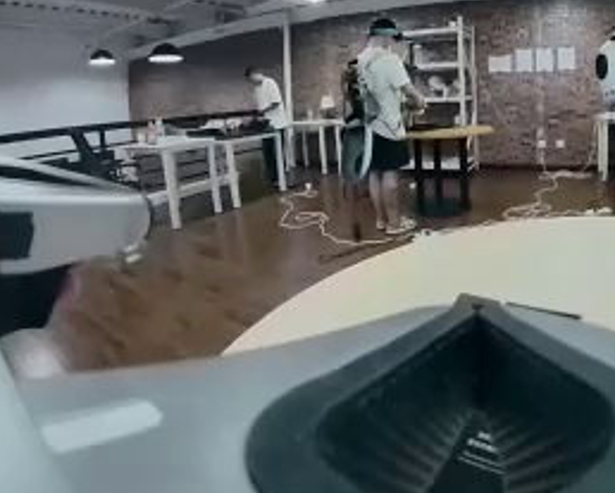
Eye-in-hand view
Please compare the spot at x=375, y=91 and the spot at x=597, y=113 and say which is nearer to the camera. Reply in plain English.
The closer one is the spot at x=375, y=91.
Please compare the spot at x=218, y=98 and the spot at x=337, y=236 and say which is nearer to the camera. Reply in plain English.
The closer one is the spot at x=337, y=236.
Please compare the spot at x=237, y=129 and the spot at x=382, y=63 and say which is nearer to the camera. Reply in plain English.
The closer one is the spot at x=382, y=63.
